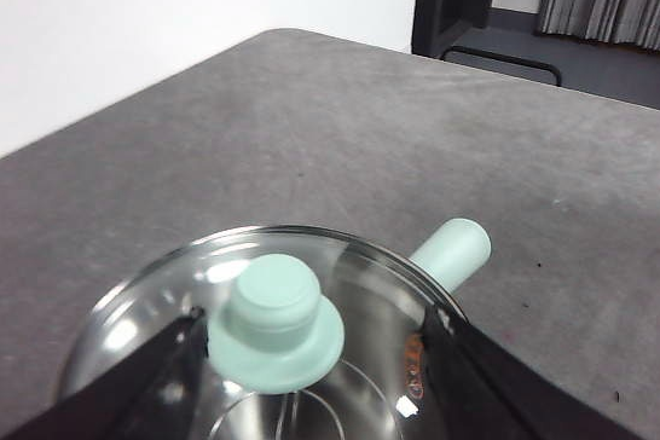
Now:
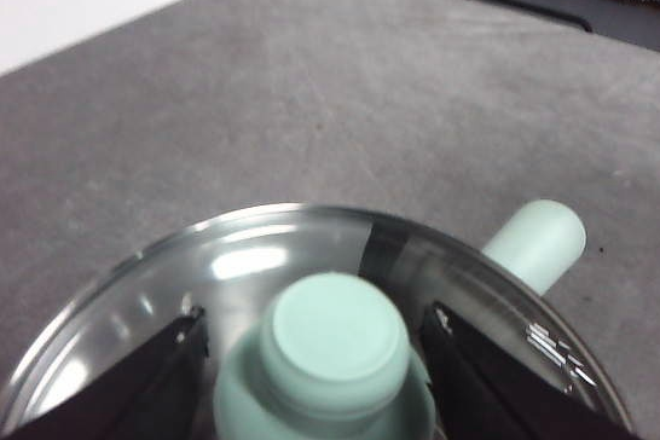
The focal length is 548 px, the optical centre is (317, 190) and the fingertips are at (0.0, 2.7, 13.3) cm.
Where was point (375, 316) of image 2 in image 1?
[297, 272]
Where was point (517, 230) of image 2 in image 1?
[435, 241]
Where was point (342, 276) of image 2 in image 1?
[282, 254]
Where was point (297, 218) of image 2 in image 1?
[269, 237]
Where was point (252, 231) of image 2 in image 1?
[235, 246]
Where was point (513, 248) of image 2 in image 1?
[430, 254]
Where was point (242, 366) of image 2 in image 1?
[223, 319]
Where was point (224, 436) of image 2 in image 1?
[216, 360]
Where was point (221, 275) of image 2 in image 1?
[214, 279]
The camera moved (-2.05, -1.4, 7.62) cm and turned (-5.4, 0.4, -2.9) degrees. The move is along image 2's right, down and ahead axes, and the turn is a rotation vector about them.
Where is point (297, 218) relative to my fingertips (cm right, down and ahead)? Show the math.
Match in image 1: (269, 237)
Lens distortion: small
Corrected for the turn = (269, 237) rotated by (5.4, -0.4, 2.9) degrees = (264, 183)
Disparity in y = 183 - 218 = -35 px
Pixels from centre = 183 - 190 = -7 px
Depth = (focal length * move down - pixels from centre * move ahead) / disparity = (548 * (-1.4) - (-7) * 7.62) / (-35) = (-767.2 - (-53.34)) / (-35) = -713.86 / (-35) = 20.4 cm
Right of the camera = (x - centre x) * depth / focal length = (297 - 317) * 20.4 / 548 = -0.7 cm
Down from the camera = (y - centre y) * depth / focal length = (218 - 190) * 20.4 / 548 = 1.0 cm
Offset = (right, down, depth) - fingertips = (-0.7, 1.0, 20.4) - (0.0, 2.7, 13.3) = (-0.7, -1.7, 7.1) cm
Would the fingertips close on that exact spot? no
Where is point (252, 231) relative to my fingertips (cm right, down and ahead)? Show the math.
Match in image 1: (235, 246)
Lens distortion: small
Corrected for the turn = (235, 246) rotated by (5.4, -0.4, 2.9) degrees = (230, 190)
Disparity in y = 190 - 231 = -41 px
Pixels from centre = 190 - 190 = 0 px
Depth = (focal length * move down - pixels from centre * move ahead) / disparity = (548 * (-1.4) - 0 * 7.62) / (-41) = (-767.2 - 0) / (-41) = -767.2 / (-41) = 18.7 cm
Right of the camera = (x - centre x) * depth / focal length = (252 - 317) * 18.7 / 548 = -2.2 cm
Down from the camera = (y - centre y) * depth / focal length = (231 - 190) * 18.7 / 548 = 1.4 cm
Offset = (right, down, depth) - fingertips = (-2.2, 1.4, 18.7) - (0.0, 2.7, 13.3) = (-2.2, -1.3, 5.4) cm
Would the fingertips close on that exact spot? no
